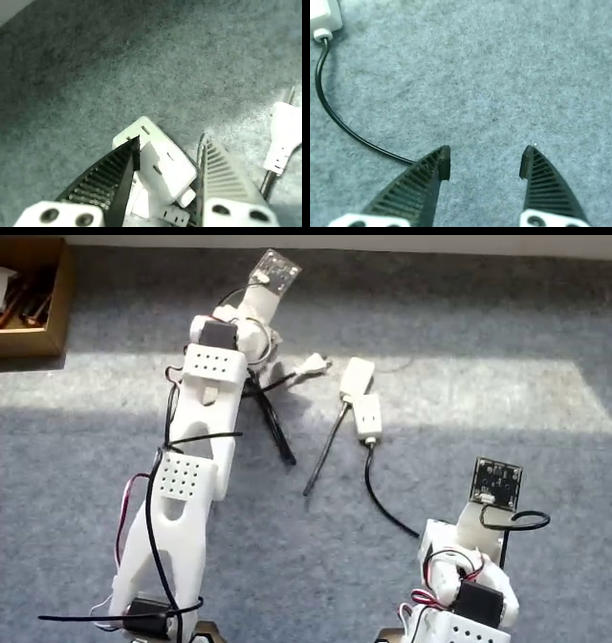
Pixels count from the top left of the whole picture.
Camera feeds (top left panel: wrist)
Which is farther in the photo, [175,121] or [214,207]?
[175,121]

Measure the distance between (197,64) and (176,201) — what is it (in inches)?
3.40

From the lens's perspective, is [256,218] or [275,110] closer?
[256,218]

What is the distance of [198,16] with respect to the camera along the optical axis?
0.471 feet

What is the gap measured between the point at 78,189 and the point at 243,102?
10.5cm

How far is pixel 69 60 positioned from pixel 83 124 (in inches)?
1.99

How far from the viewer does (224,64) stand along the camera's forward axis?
0.448 ft

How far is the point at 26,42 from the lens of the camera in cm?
17.1

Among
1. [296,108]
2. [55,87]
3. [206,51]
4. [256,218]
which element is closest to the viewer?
[256,218]

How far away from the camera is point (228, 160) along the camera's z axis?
103 mm

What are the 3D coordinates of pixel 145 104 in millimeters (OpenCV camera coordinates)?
(-4, -7, 145)

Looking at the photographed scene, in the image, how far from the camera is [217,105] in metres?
0.135

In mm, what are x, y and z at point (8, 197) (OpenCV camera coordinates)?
(-106, 62, 159)

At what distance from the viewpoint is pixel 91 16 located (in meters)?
0.161

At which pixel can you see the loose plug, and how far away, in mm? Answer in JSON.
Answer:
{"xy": [284, 135], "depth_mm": 119}

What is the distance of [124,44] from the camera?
0.153 metres

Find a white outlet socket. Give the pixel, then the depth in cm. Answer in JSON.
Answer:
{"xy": [160, 165], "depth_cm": 12.5}

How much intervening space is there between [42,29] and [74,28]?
0.092 ft

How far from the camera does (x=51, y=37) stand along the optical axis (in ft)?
0.546
